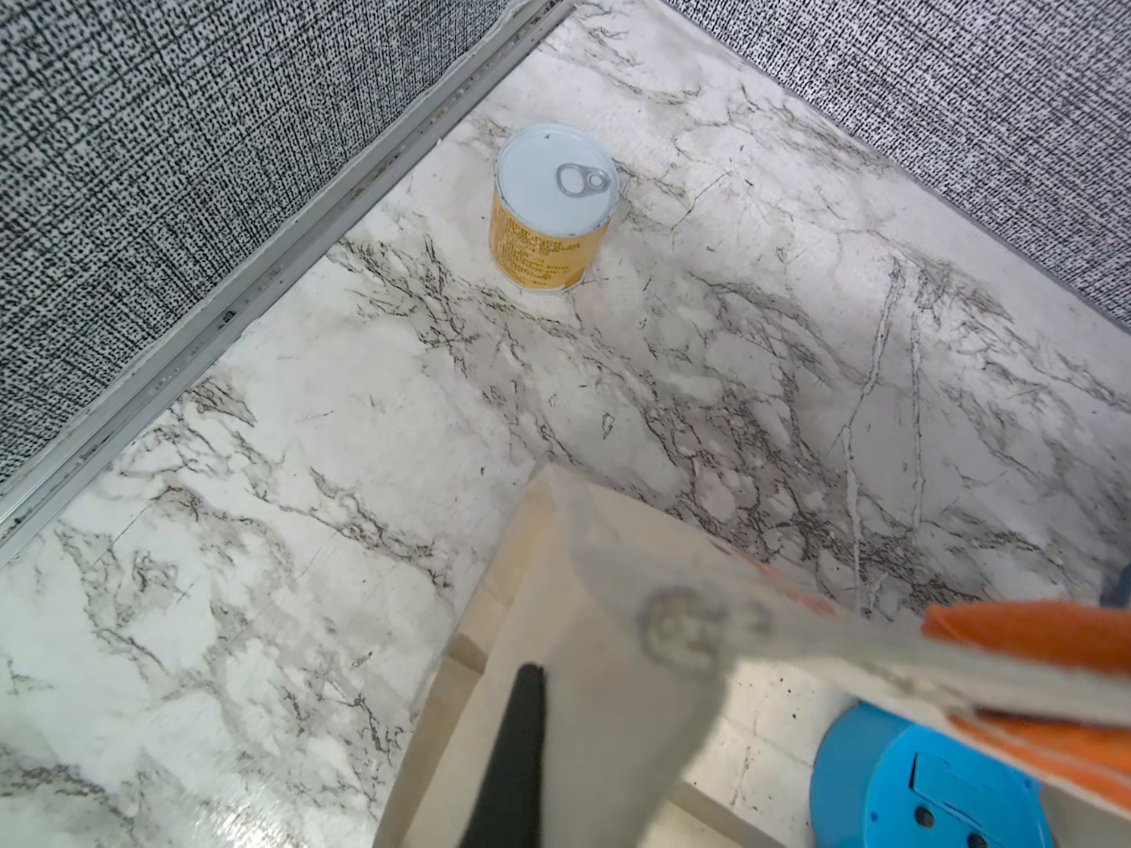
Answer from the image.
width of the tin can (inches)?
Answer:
2.7 inches.
